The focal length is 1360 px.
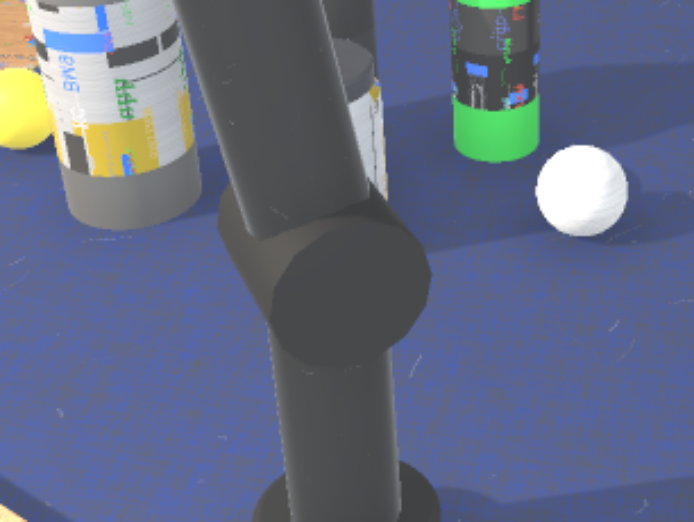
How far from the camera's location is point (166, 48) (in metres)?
0.844

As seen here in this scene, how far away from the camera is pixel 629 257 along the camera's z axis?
82.3 centimetres

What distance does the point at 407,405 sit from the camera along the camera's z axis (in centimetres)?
72.6

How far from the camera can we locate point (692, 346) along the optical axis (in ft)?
2.453

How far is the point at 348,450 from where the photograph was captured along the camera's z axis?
0.565 metres

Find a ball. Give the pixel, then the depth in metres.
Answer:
(581, 191), 0.810 metres

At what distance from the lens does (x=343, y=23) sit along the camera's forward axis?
2.733 feet

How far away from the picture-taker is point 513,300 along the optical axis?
796 millimetres

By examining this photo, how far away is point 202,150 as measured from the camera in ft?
3.186
